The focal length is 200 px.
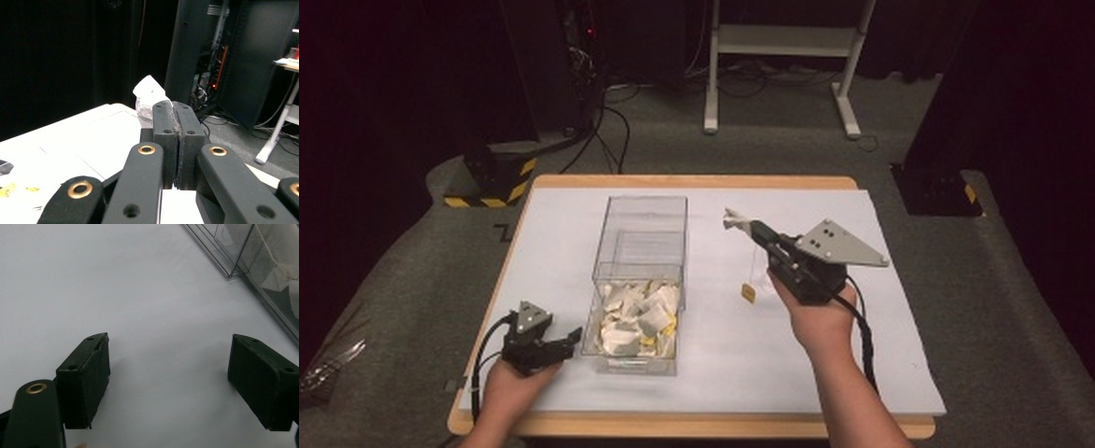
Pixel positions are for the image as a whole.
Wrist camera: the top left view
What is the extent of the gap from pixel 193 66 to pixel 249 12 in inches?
27.00

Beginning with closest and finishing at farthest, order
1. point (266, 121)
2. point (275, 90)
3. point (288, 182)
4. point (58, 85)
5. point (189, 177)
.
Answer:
point (288, 182) < point (189, 177) < point (58, 85) < point (275, 90) < point (266, 121)

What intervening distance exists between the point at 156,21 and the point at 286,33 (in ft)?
2.789

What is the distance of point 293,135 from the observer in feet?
5.972

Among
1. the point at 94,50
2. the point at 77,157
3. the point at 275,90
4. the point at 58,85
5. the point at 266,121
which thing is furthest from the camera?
the point at 266,121

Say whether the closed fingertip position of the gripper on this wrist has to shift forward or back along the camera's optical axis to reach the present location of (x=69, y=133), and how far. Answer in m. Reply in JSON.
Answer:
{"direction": "forward", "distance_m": 0.429}

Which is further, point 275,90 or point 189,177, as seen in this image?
point 275,90

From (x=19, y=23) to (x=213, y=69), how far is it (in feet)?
5.261

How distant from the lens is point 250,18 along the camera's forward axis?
1.623m

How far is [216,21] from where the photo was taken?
1.831 metres

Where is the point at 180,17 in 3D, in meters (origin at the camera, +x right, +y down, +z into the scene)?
(0.221, -0.668, 1.420)

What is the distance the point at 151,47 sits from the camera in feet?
4.984

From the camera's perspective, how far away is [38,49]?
3.833ft

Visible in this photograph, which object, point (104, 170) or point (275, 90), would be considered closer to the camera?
point (104, 170)

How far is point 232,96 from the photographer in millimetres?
1851

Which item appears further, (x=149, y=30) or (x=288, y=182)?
(x=149, y=30)

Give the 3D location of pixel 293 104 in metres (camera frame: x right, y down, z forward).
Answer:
(1.140, -0.063, 1.578)

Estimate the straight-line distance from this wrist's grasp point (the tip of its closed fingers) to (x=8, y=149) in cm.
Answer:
50.0

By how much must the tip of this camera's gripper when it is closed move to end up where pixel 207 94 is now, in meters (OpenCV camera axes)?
(0.564, -0.177, 1.876)

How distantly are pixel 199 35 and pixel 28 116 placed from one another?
1247mm

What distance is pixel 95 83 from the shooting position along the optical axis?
1510mm

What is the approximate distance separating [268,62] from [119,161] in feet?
4.589

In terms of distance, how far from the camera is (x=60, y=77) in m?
1.305

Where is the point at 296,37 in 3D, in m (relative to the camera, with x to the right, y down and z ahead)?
(1.007, -0.509, 1.356)

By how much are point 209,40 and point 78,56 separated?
46.34 inches

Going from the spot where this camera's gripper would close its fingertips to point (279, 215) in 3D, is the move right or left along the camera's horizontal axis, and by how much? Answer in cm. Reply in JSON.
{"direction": "right", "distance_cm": 1.9}

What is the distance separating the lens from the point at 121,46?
153.3 centimetres
